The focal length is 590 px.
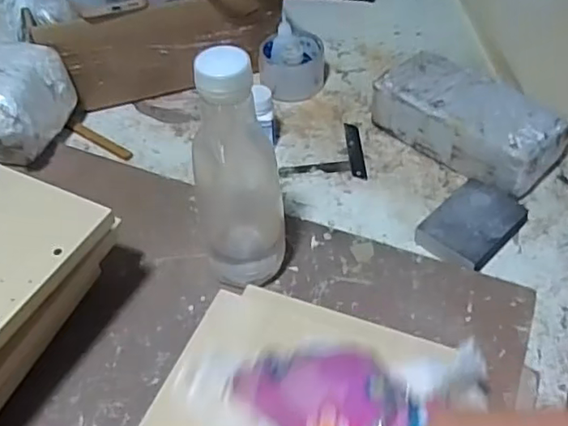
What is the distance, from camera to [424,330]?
0.52 metres

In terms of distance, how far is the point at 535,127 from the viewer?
623 mm

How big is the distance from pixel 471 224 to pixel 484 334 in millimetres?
121

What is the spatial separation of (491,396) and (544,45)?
61.6 cm

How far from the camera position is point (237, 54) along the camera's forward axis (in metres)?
0.41

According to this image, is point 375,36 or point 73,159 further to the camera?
point 375,36

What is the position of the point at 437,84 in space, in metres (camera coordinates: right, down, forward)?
(0.179, -0.149, 0.680)

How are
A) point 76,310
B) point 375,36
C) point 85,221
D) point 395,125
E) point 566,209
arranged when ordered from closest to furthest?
1. point 85,221
2. point 76,310
3. point 566,209
4. point 395,125
5. point 375,36

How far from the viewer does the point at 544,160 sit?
62.0 cm

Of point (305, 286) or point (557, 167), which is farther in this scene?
point (557, 167)

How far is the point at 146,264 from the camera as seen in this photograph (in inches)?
22.83

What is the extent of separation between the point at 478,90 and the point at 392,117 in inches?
3.98

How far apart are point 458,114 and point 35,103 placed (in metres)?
0.47

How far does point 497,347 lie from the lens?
506mm

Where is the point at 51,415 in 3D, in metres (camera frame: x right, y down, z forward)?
(-0.190, 0.165, 0.477)

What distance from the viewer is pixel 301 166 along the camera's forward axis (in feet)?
2.28

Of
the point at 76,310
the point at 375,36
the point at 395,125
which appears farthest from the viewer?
the point at 375,36

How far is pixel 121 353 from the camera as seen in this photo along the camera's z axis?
51.3cm

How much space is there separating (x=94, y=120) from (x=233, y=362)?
0.48m

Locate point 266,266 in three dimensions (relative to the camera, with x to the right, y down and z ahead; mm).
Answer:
(-16, 49, 541)

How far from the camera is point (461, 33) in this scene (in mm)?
872

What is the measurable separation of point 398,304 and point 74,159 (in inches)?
16.35
